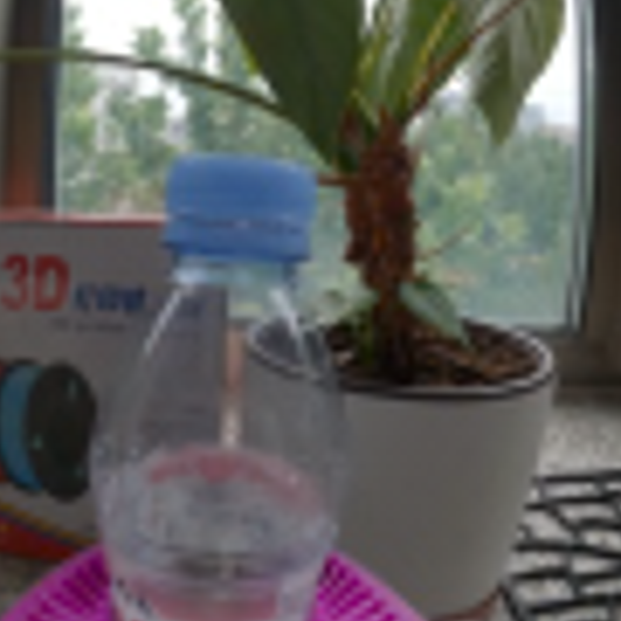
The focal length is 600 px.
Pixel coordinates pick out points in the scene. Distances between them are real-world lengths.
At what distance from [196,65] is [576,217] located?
0.486 m

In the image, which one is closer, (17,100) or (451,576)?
(451,576)

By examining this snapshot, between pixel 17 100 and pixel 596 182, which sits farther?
pixel 596 182

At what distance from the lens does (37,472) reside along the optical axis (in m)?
0.310

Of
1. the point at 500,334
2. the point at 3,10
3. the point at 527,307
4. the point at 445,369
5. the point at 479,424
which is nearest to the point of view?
the point at 479,424

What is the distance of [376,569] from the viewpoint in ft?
0.853

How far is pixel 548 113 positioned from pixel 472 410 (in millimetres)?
550

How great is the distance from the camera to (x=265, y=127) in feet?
2.062

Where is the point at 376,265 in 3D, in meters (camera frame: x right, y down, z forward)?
(0.034, -0.023, 0.311)

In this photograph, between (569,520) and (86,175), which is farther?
(86,175)

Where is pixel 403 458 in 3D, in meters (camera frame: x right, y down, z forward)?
(0.040, 0.061, 0.247)

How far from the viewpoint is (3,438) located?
30.4 cm

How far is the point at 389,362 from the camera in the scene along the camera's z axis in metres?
0.307

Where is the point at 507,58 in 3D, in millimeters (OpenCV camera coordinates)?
(114, -137, 302)

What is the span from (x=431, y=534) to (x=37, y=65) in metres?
0.585

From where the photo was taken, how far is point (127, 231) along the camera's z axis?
11.23 inches

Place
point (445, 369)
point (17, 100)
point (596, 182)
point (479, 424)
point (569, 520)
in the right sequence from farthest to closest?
point (596, 182) > point (17, 100) > point (569, 520) > point (445, 369) > point (479, 424)

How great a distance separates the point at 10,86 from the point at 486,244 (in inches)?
22.30

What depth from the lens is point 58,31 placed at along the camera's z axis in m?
0.568

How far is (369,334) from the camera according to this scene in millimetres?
311

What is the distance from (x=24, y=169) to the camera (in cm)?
58.7

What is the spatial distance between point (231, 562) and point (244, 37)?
243 millimetres

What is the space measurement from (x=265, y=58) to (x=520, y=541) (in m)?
0.354
